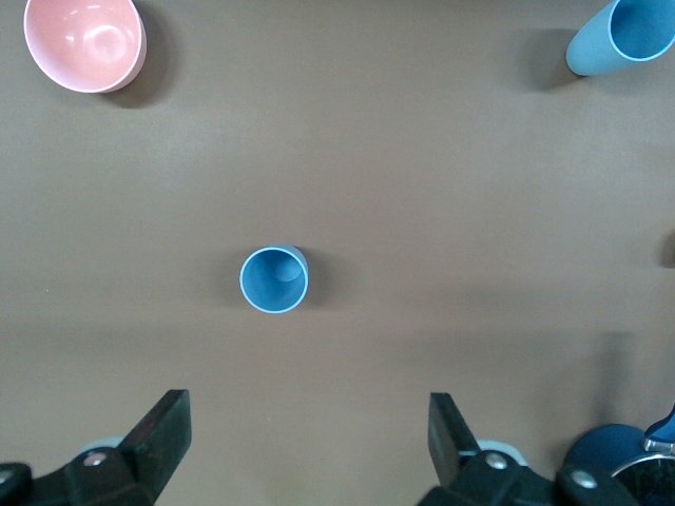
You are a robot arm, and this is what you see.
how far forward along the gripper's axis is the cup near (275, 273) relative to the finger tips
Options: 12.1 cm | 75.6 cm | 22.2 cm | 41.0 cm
41.0 cm
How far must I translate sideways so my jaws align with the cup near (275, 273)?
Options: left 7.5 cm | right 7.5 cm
left 7.5 cm
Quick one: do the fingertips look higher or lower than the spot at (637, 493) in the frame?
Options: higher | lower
higher
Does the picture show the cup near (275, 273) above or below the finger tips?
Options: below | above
above
